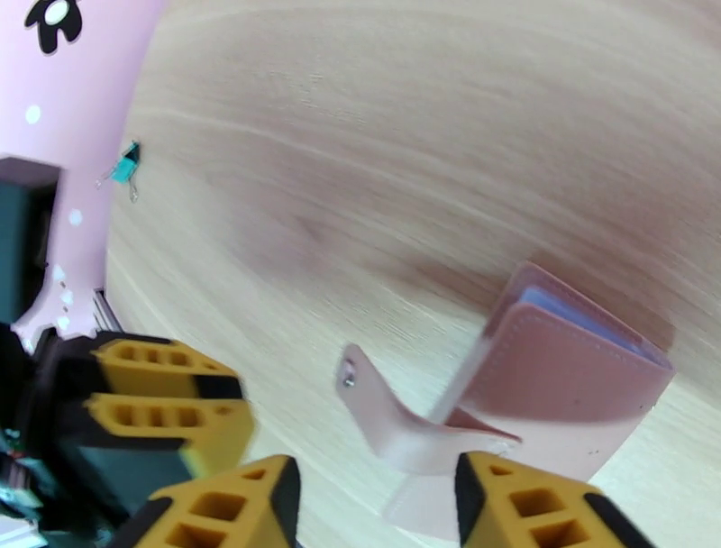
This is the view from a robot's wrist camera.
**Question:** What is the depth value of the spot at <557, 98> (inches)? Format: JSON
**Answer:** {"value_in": 5}

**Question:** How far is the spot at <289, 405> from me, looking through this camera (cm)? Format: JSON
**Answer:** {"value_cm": 22}

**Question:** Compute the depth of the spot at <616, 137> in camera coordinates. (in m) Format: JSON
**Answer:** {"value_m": 0.11}

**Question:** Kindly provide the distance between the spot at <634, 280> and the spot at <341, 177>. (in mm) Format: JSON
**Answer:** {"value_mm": 141}

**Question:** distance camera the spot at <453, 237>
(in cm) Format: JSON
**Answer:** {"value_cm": 15}

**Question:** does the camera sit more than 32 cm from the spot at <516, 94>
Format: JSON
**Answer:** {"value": false}

